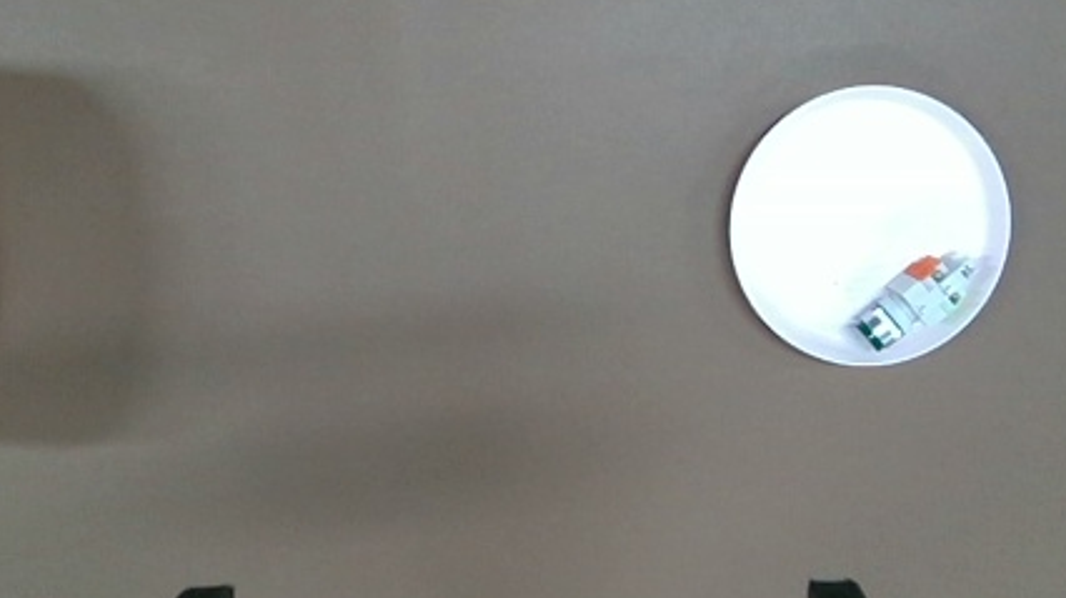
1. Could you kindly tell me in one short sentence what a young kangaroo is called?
A young kangaroo is called a joey.
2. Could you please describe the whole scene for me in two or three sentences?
A round white dish sits on a plain brownish-grey surface, with a small white, orange and green device lying inside it. Soft shadows fall across the left side of the surface, and two dark tips show at the bottom edge of the picture.
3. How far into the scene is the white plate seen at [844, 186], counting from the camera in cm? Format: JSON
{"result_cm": 64.4}
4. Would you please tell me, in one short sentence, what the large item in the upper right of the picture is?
It is a round, shallow white plate or dish.
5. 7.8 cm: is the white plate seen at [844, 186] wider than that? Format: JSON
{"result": true}
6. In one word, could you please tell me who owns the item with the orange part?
Unknown.
